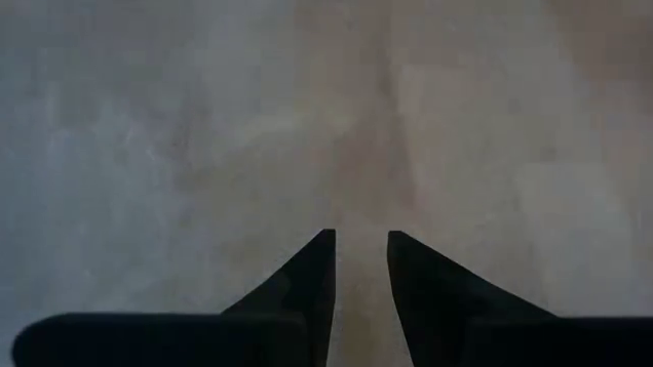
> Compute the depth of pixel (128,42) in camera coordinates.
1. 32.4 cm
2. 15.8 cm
2
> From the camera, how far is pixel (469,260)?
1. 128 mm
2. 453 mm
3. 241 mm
1
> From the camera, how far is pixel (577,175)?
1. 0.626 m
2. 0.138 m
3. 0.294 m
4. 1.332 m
2
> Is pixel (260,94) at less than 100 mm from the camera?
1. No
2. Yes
1
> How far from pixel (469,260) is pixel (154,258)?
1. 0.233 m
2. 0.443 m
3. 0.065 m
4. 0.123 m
4
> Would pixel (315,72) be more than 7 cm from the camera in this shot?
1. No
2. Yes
2
